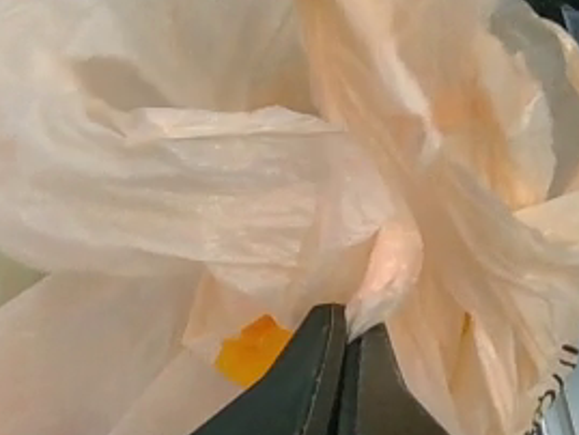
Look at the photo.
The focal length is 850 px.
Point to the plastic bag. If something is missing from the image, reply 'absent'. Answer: <186, 141>
